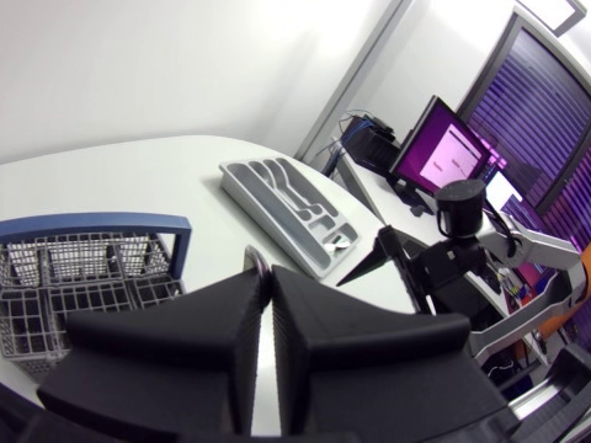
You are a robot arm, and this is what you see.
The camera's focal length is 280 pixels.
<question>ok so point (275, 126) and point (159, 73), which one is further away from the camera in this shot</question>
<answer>point (275, 126)</answer>
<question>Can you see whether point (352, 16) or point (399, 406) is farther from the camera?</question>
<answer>point (352, 16)</answer>
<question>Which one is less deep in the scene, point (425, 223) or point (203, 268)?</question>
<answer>point (203, 268)</answer>
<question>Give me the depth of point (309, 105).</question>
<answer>131 centimetres</answer>
